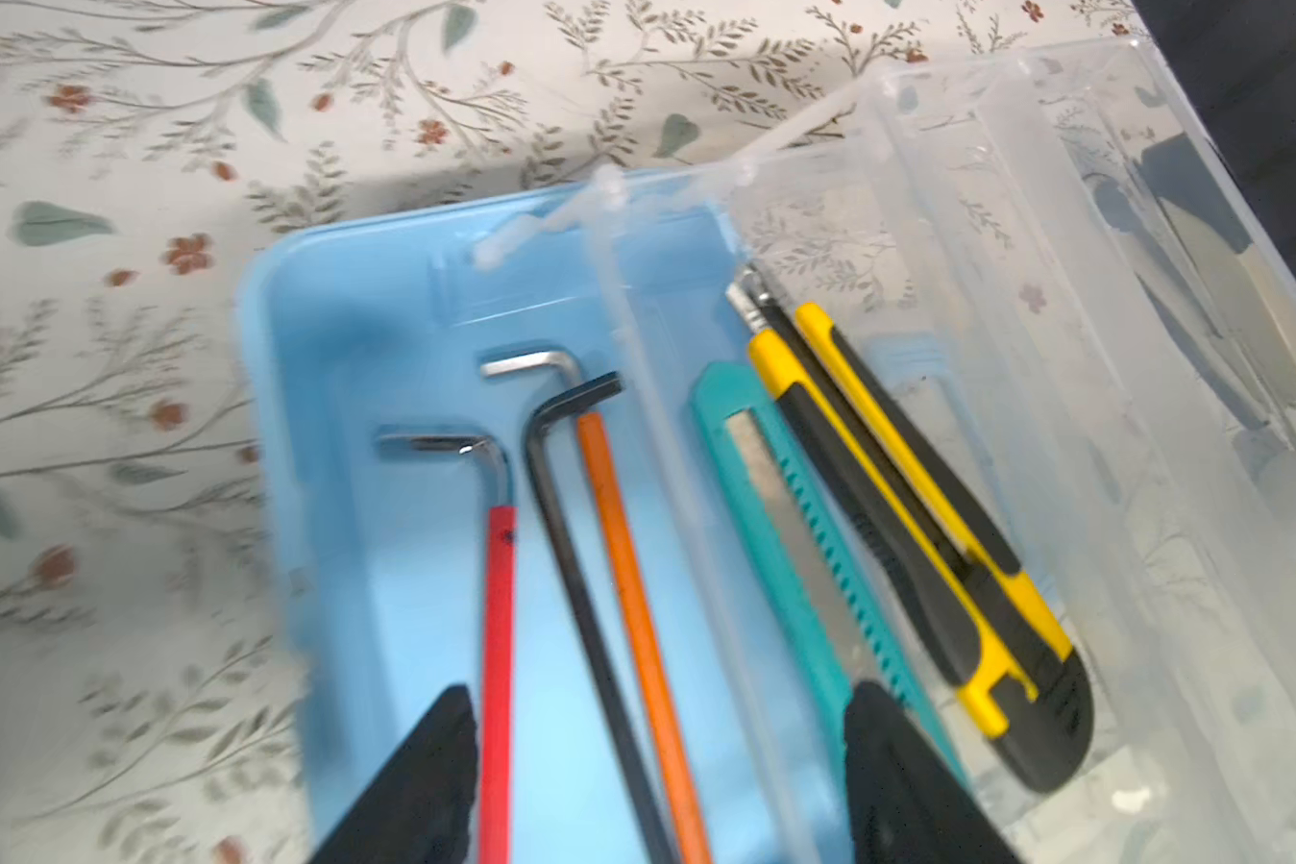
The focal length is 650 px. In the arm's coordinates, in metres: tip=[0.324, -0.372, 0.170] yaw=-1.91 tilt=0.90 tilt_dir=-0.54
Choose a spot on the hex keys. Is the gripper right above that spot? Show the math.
Hex keys: pixel (500, 623)
Spot straight below the gripper: (546, 681)
Offset right in the picture ~ -0.018 m
Offset up in the picture ~ 0.018 m
Picture right, in the arm's axes = (cos(yaw), sin(yaw)) = (cos(-1.91), sin(-1.91)) = (-0.333, -0.943)
Picture up, in the arm's axes = (-sin(yaw), cos(yaw)) = (0.943, -0.333)
Move = offset right * picture right + offset up * picture up = -0.018 * (-0.333, -0.943) + 0.018 * (0.943, -0.333) = (0.023, 0.011) m
Goal = tip + move = (0.324, -0.372) + (0.023, 0.011) = (0.347, -0.361) m
Distance to move = sqrt(0.023**2 + 0.011**2) = 0.025 m
Lined up (within 0.02 m)? 0.025 >= 0.02, so no
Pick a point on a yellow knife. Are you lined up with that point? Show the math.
Yellow knife: pixel (913, 534)
Spot straight below the gripper: (546, 681)
Offset right in the picture ~ 0.095 m
Offset up in the picture ~ 0.038 m
Picture right, in the arm's axes = (cos(yaw), sin(yaw)) = (cos(-1.91), sin(-1.91)) = (-0.333, -0.943)
Picture up, in the arm's axes = (-sin(yaw), cos(yaw)) = (0.943, -0.333)
Move = offset right * picture right + offset up * picture up = 0.095 * (-0.333, -0.943) + 0.038 * (0.943, -0.333) = (0.004, -0.102) m
Goal = tip + move = (0.324, -0.372) + (0.004, -0.102) = (0.328, -0.474) m
Distance to move = sqrt(0.004**2 + (-0.102)**2) = 0.102 m
Lined up (within 0.02 m)? 0.102 >= 0.02, so no
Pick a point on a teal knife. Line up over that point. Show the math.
Teal knife: pixel (793, 534)
Spot straight below the gripper: (546, 681)
Offset right in the picture ~ 0.060 m
Offset up in the picture ~ 0.037 m
Picture right, in the arm's axes = (cos(yaw), sin(yaw)) = (cos(-1.91), sin(-1.91)) = (-0.333, -0.943)
Picture up, in the arm's axes = (-sin(yaw), cos(yaw)) = (0.943, -0.333)
Move = offset right * picture right + offset up * picture up = 0.060 * (-0.333, -0.943) + 0.037 * (0.943, -0.333) = (0.015, -0.069) m
Goal = tip + move = (0.324, -0.372) + (0.015, -0.069) = (0.339, -0.441) m
Distance to move = sqrt(0.015**2 + (-0.069)**2) = 0.071 m
Already lined up (within 0.02 m)? 0.071 >= 0.02, so no
